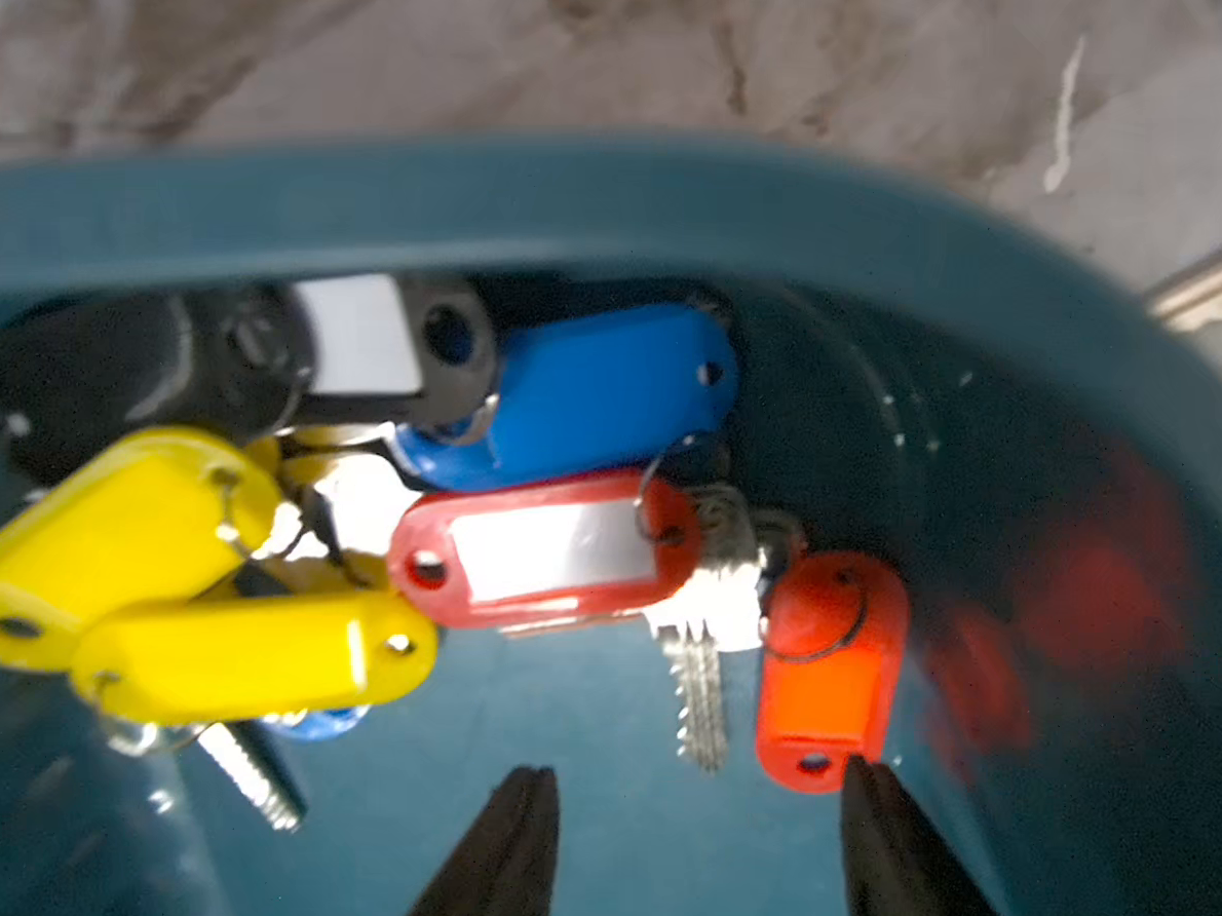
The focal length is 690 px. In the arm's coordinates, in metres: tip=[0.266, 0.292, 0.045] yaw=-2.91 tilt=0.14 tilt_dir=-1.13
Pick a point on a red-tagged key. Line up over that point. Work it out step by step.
Red-tagged key: pixel (589, 545)
Going straight down, the gripper lands at: (711, 675)
Error right in the picture ≈ -0.018 m
Error up in the picture ≈ 0.027 m
Picture right, in the arm's axes = (cos(yaw), sin(yaw)) = (cos(-2.91), sin(-2.91)) = (-0.973, -0.230)
Picture up, in the arm's axes = (-sin(yaw), cos(yaw)) = (0.230, -0.973)
Move = error right × picture right + error up × picture up = -0.018 × (-0.973, -0.230) + 0.027 × (0.230, -0.973) = (0.024, -0.022) m
Target = tip + move = (0.266, 0.292) + (0.024, -0.022) = (0.290, 0.270) m
Length of the move = √(0.024² + (-0.022)²) = 0.033 m
Lined up to begin with (within 0.02 m)? 0.033 ≥ 0.02, so no
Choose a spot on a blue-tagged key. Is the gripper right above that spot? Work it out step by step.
Blue-tagged key: pixel (617, 382)
Going straight down, the gripper lands at: (711, 675)
Error right in the picture ≈ -0.014 m
Error up in the picture ≈ 0.051 m
Picture right, in the arm's axes = (cos(yaw), sin(yaw)) = (cos(-2.91), sin(-2.91)) = (-0.973, -0.230)
Picture up, in the arm's axes = (-sin(yaw), cos(yaw)) = (0.230, -0.973)
Move = error right × picture right + error up × picture up = -0.014 × (-0.973, -0.230) + 0.051 × (0.230, -0.973) = (0.025, -0.046) m
Target = tip + move = (0.266, 0.292) + (0.025, -0.046) = (0.291, 0.246) m
Length of the move = √(0.025² + (-0.046)²) = 0.052 m
Lined up (within 0.02 m)? 0.052 ≥ 0.02, so no
